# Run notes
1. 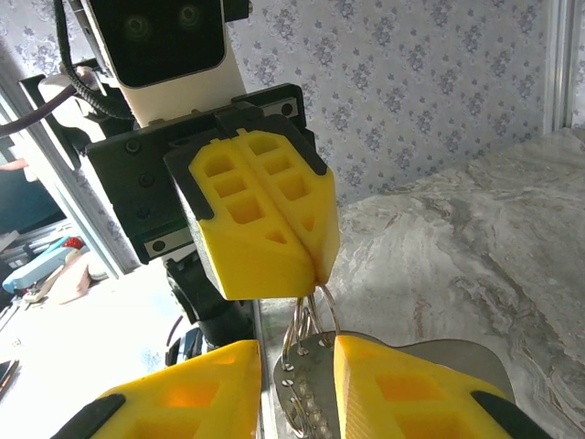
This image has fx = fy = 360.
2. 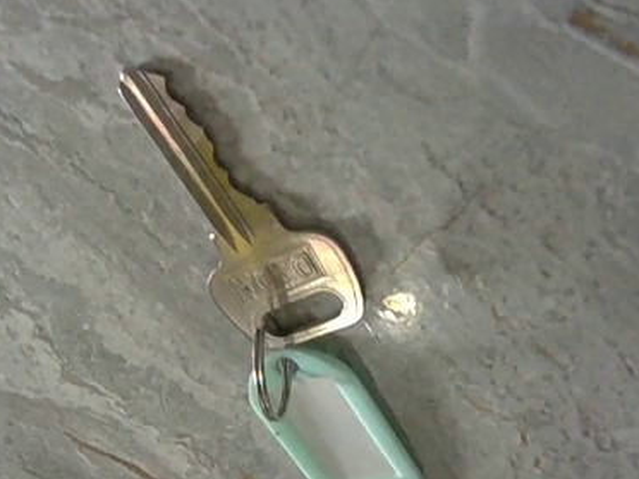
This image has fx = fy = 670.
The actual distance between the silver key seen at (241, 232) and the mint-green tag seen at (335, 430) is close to 0.046 m.
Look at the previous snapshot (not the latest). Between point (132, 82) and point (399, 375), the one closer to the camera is point (399, 375).
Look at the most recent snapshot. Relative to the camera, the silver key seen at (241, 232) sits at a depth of 0.107 m.
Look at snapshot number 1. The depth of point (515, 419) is 0.056 m.
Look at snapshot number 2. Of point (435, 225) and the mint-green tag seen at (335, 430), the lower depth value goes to point (435, 225).
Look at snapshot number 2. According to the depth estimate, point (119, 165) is 0.106 m from the camera.
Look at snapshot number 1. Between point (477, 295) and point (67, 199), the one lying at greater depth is point (67, 199).
